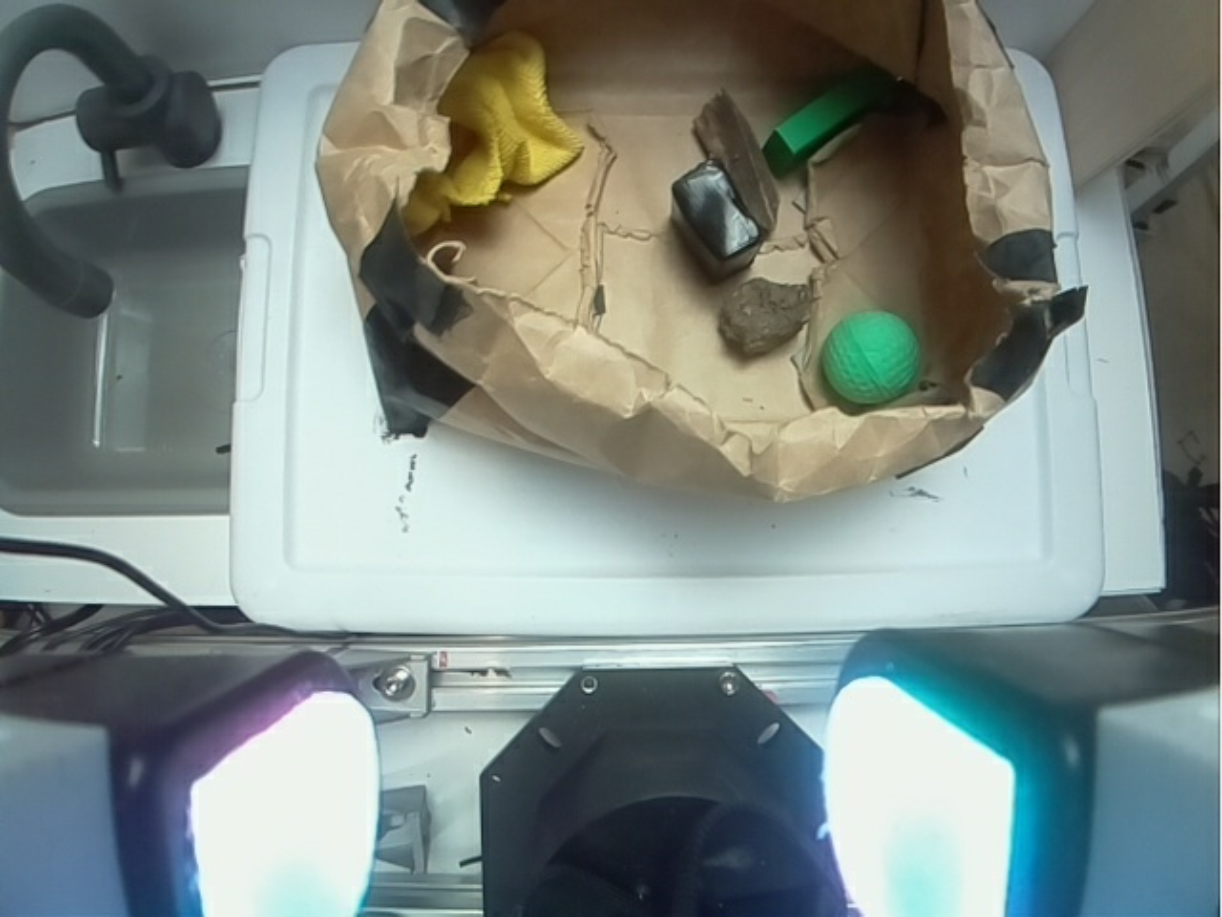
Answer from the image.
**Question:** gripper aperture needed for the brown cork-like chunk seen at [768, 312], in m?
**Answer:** approximately 0.037 meters

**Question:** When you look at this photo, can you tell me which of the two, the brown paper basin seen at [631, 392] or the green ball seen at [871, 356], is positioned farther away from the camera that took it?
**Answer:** the green ball

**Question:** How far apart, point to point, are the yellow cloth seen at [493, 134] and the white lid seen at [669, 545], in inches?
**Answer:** approximately 7.4 inches

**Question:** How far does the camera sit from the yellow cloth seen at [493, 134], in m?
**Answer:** approximately 0.255 meters

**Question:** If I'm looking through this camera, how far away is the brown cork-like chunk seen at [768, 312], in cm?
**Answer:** approximately 27.0 centimeters

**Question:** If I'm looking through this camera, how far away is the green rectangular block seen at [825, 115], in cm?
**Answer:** approximately 27.1 centimeters

